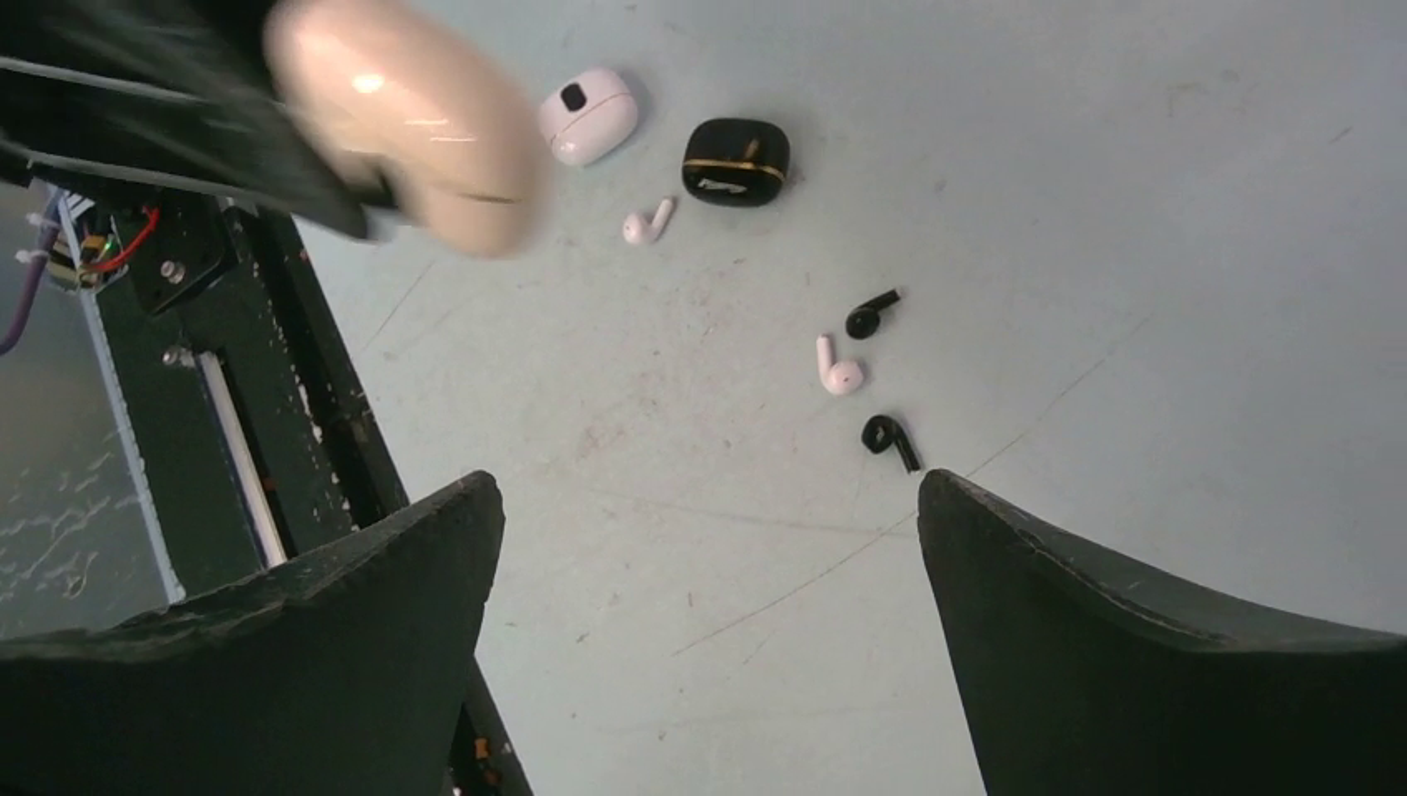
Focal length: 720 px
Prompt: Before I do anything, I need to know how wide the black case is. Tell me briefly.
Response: The black case is roughly 0.052 m across.

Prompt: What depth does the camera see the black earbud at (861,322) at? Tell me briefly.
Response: The z-distance from the camera to the black earbud at (861,322) is 0.330 m.

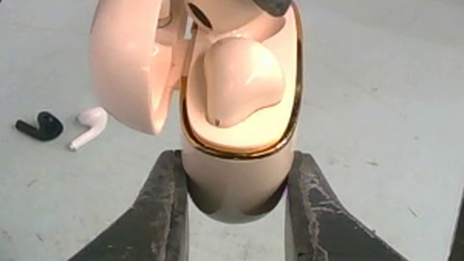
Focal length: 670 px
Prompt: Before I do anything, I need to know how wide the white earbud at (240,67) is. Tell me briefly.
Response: The white earbud at (240,67) is roughly 0.014 m across.

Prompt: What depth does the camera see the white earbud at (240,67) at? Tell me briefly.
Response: The z-distance from the camera to the white earbud at (240,67) is 0.117 m.

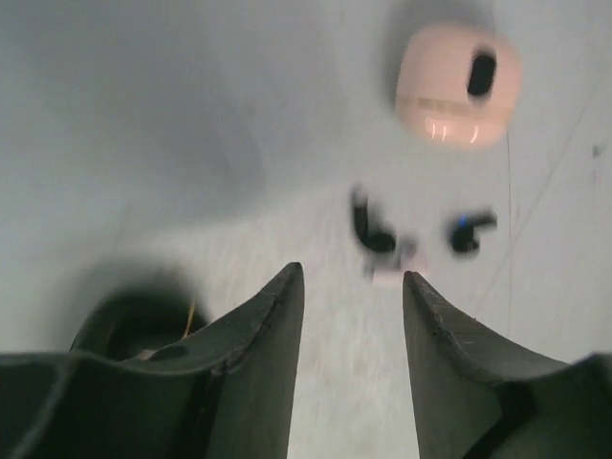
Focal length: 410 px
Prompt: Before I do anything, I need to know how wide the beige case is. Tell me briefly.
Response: The beige case is roughly 0.049 m across.

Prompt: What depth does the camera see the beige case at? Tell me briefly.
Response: The z-distance from the camera to the beige case is 0.159 m.

